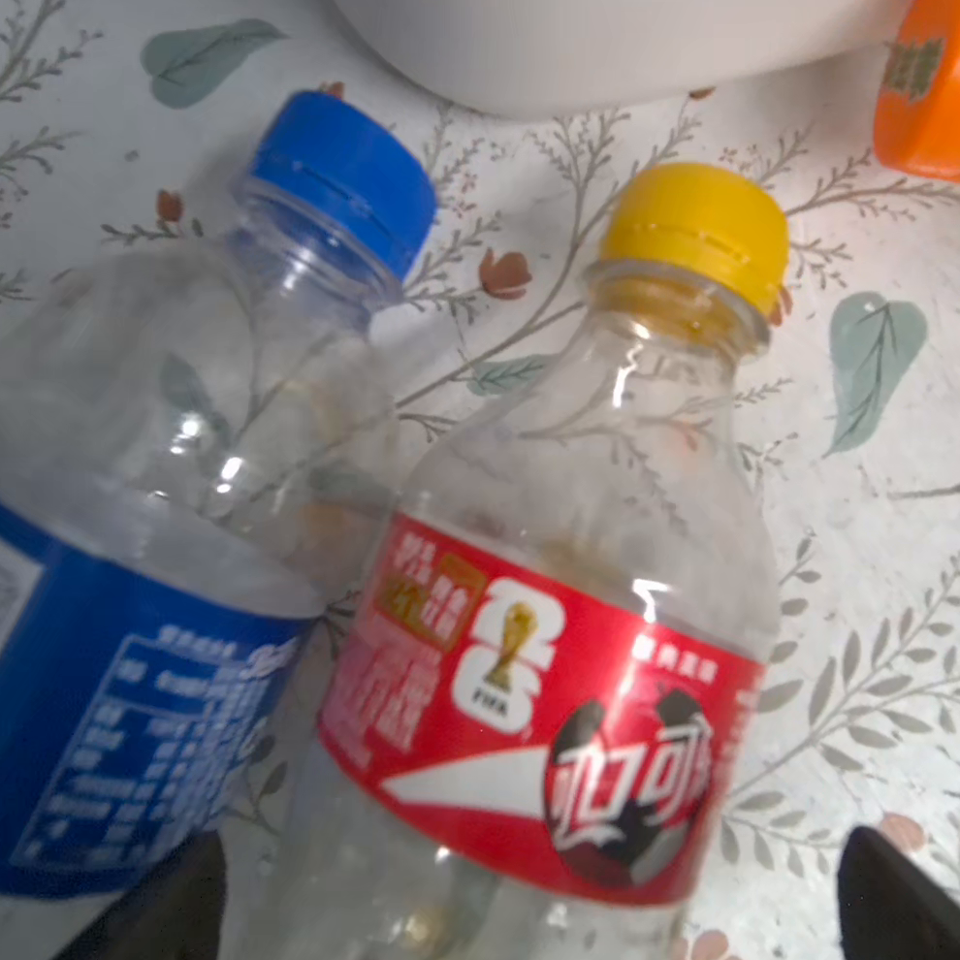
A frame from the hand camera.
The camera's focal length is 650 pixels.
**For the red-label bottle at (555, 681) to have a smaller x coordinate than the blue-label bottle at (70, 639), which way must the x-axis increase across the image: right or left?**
left

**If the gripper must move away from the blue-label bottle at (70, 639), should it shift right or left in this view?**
right

